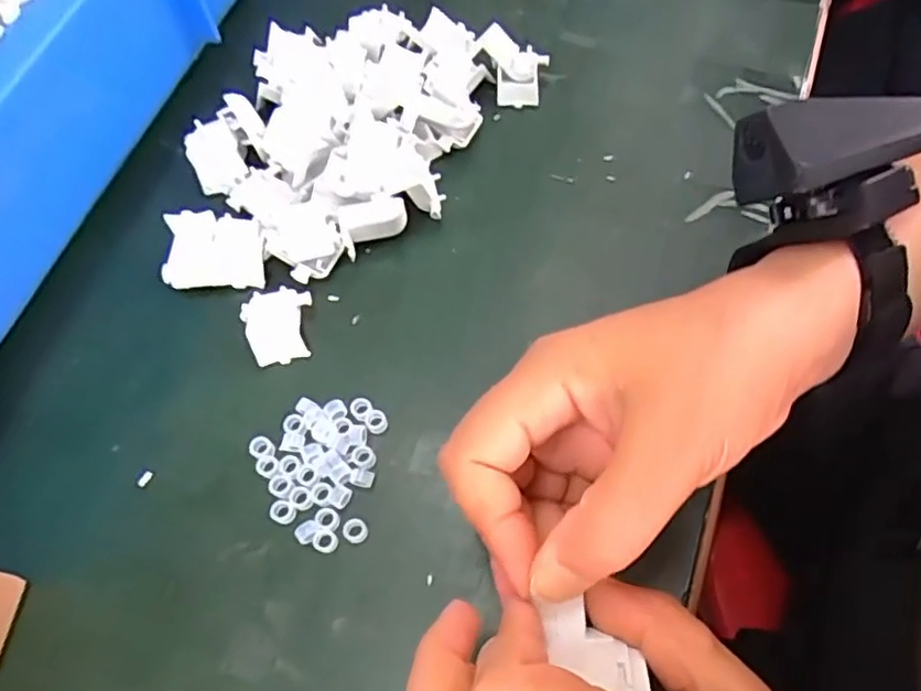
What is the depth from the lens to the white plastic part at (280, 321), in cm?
29.5
